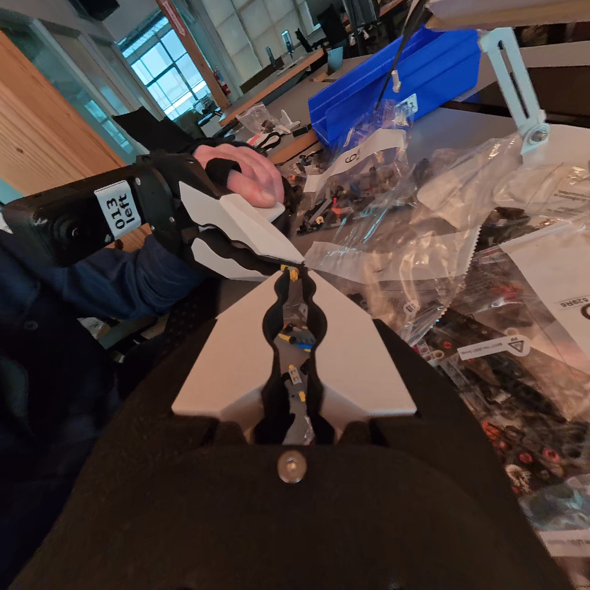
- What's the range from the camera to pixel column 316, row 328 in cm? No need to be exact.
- about 10 cm
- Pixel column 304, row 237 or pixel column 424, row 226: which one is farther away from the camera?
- pixel column 304, row 237
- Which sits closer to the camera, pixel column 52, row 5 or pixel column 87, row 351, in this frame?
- pixel column 87, row 351
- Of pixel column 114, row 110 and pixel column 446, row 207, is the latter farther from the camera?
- no
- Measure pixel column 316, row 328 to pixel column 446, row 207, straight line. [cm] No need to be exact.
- about 20 cm
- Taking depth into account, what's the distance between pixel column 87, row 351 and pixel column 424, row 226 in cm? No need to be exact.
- about 49 cm
